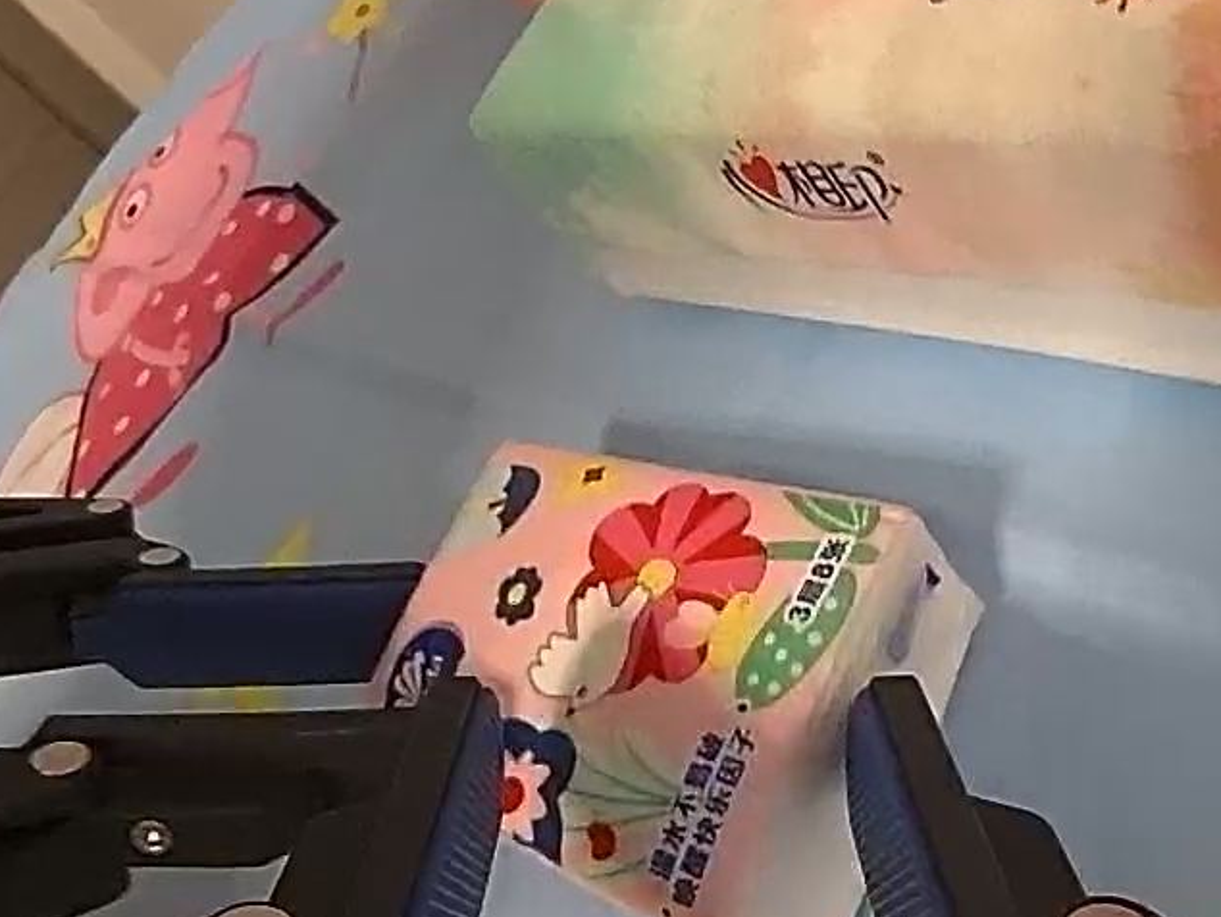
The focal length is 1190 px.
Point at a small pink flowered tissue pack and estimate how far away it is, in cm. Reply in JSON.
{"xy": [671, 636], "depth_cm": 12.5}
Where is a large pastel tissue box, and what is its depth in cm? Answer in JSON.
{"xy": [1035, 37], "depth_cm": 11.1}
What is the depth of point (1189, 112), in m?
0.098
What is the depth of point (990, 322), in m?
0.147
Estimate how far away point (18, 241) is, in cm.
133.1
